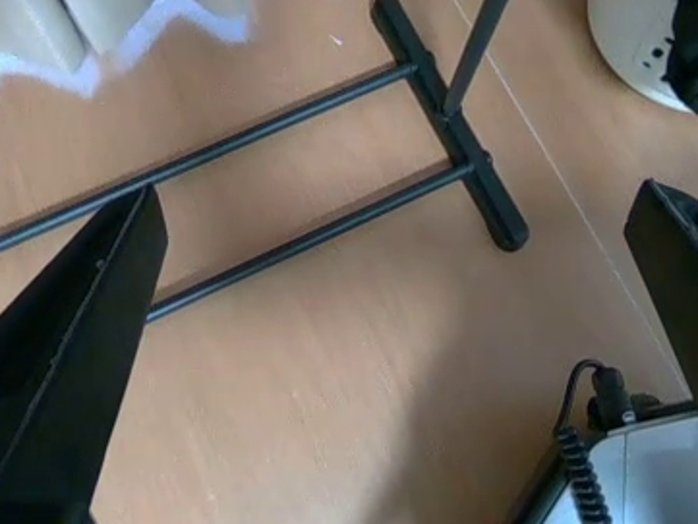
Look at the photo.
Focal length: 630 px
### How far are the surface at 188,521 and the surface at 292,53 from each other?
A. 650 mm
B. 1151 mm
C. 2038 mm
A. 650 mm

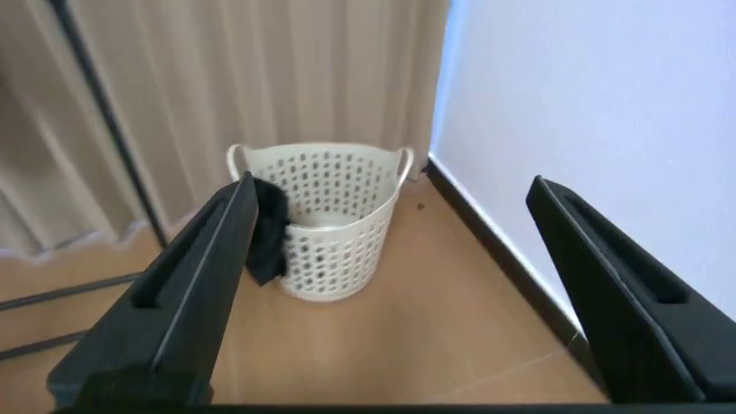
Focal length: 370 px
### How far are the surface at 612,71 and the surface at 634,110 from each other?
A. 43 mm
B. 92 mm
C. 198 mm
B. 92 mm

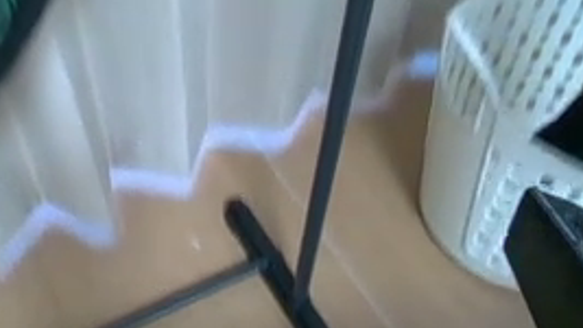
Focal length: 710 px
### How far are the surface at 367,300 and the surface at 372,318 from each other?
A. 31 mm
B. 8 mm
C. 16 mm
A. 31 mm

